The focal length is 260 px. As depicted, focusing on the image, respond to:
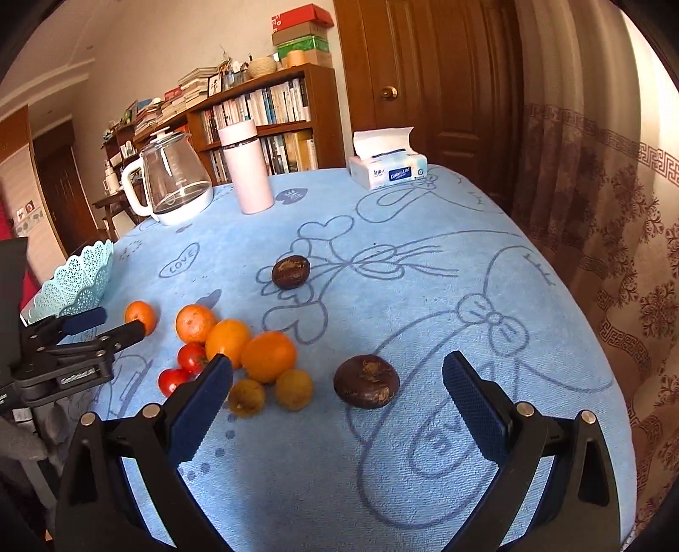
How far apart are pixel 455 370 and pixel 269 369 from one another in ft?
0.393

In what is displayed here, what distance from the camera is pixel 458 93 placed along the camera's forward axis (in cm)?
80.3

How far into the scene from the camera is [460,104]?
83.1 centimetres

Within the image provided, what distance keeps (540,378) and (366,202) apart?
1.106 feet

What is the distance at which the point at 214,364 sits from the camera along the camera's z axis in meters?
0.094

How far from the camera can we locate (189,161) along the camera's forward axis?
1.451 feet

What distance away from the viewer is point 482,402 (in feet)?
0.233

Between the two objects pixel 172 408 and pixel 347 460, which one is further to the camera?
pixel 347 460

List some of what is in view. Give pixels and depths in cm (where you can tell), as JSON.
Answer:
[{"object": "dark brown fruit", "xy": [366, 381], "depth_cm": 14.8}, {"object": "basket", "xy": [80, 284]}, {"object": "lone orange", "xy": [140, 316]}]

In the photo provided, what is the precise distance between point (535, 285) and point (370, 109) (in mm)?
1120

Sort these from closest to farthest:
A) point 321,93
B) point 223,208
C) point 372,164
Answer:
1. point 372,164
2. point 223,208
3. point 321,93

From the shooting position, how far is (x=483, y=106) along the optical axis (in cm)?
79.1

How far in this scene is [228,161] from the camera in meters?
0.374

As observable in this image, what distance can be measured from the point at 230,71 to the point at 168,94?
52.3cm

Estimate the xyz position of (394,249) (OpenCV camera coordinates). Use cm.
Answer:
(6.5, -3.4, 29.0)

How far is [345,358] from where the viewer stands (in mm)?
190

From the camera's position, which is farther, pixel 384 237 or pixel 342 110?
pixel 342 110

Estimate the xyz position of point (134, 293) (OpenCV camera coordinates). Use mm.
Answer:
(-289, 19, 291)
